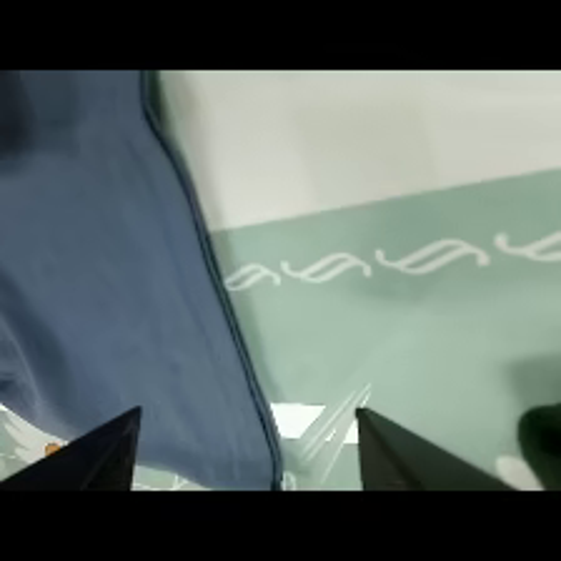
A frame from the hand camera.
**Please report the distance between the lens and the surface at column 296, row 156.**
~7.4 in

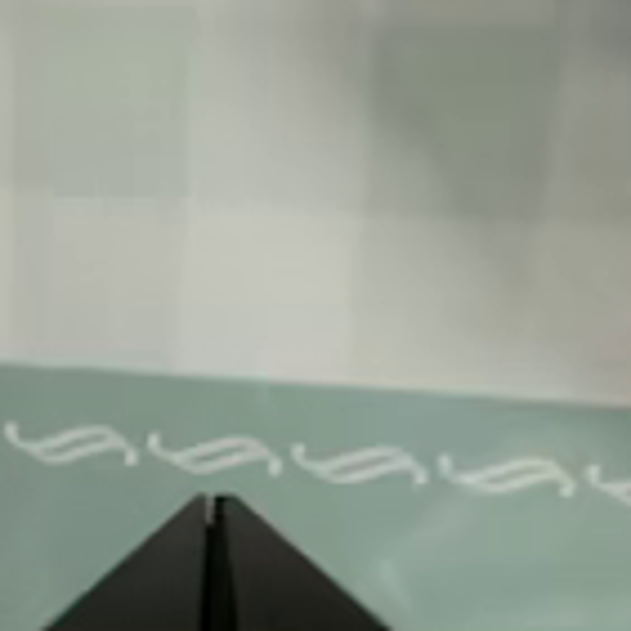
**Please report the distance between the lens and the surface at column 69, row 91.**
~9.2 in

